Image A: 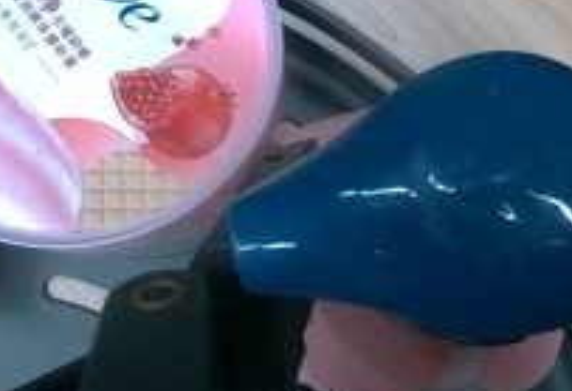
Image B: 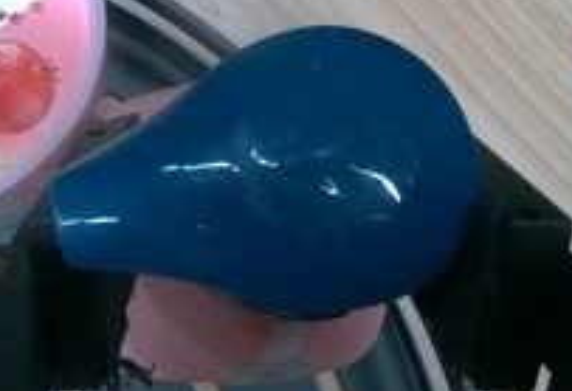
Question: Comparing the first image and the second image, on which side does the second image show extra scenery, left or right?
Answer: right

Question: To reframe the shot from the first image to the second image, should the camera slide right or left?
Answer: right

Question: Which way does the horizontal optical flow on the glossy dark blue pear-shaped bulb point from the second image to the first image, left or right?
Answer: right

